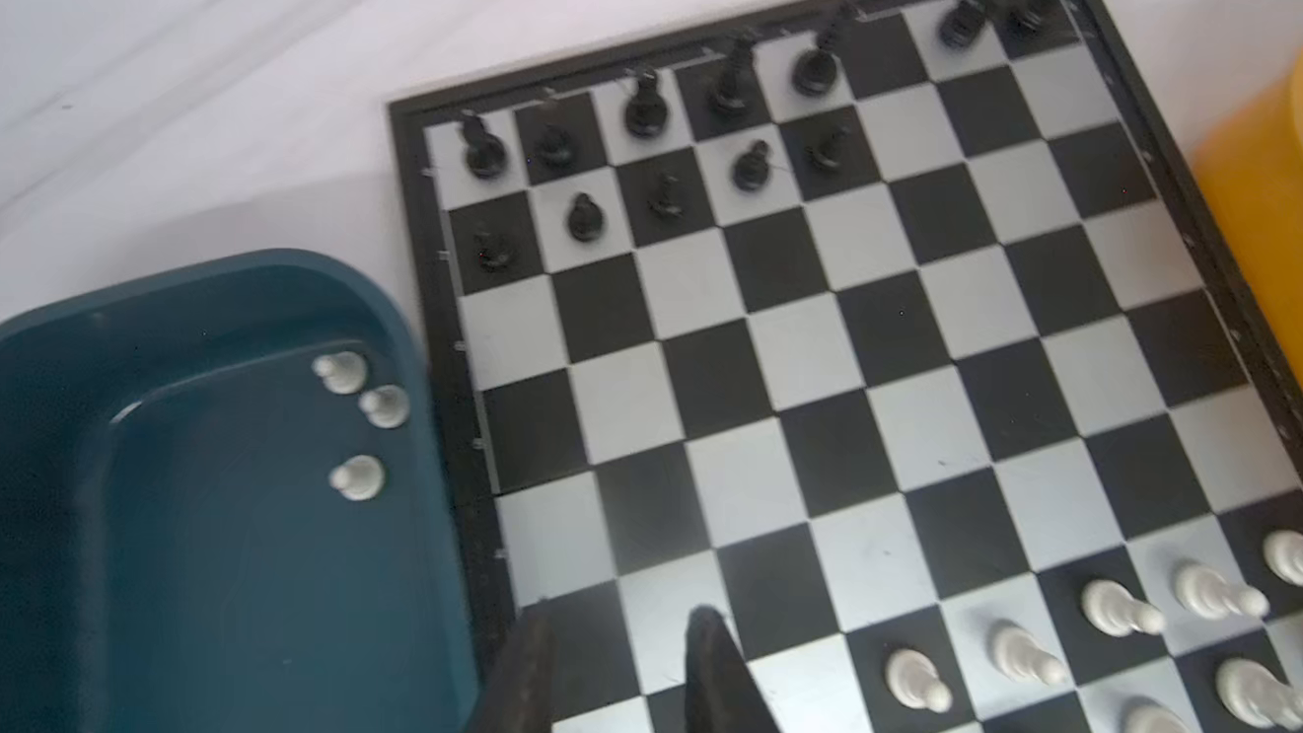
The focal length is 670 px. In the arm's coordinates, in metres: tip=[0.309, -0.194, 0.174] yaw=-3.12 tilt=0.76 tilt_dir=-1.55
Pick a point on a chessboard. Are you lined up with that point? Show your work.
Chessboard: at (863, 376)
Going straight down, the gripper lands at: (618, 554)
Error right in the picture ≈ 0.094 m
Error up in the picture ≈ 0.058 m
Picture right, in the arm's axes = (cos(yaw), sin(yaw)) = (cos(-3.12), sin(-3.12)) = (-1.000, -0.022)
Picture up, in the arm's axes = (-sin(yaw), cos(yaw)) = (0.022, -1.000)
Move = error right × picture right + error up × picture up = 0.094 × (-1.000, -0.022) + 0.058 × (0.022, -1.000) = (-0.093, -0.060) m
Target = tip + move = (0.309, -0.194) + (-0.093, -0.060) = (0.216, -0.254) m
Length of the move = √((-0.093)² + (-0.060)²) = 0.111 m
Lined up (within 0.02 m)? 0.111 ≥ 0.02, so no
